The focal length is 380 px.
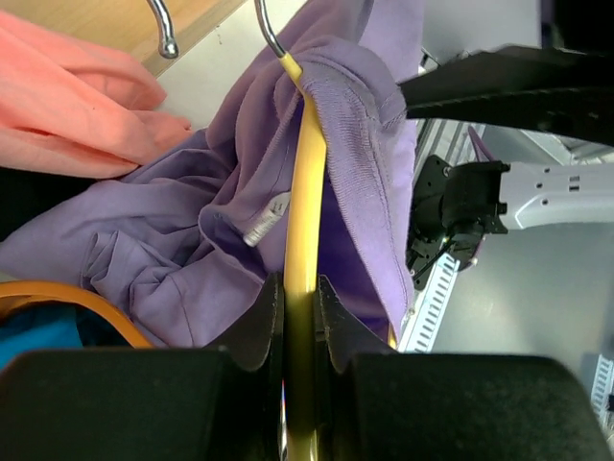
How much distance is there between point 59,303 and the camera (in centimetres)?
27.4

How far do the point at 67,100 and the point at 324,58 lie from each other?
11.25 inches

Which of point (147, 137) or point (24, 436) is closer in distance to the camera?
point (24, 436)

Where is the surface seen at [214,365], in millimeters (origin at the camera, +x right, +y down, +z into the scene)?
(-10, 14, 39)

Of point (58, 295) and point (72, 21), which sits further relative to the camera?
point (72, 21)

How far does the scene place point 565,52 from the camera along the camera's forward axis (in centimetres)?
14.1

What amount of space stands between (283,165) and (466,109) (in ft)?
0.250

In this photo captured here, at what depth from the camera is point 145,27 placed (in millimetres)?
438

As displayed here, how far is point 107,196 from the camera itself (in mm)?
331

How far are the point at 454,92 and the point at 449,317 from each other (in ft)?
1.532

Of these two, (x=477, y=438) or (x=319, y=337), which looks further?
(x=319, y=337)

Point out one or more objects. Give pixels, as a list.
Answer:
- yellow hanger (305, 182)

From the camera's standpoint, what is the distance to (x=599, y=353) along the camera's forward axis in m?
0.650

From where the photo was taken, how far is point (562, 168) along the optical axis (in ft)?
1.235

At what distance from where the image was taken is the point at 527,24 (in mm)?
551

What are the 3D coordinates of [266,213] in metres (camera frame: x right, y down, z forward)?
(-0.020, -0.010, 0.182)

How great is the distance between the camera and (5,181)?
11.74 inches

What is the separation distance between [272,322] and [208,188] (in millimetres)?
313
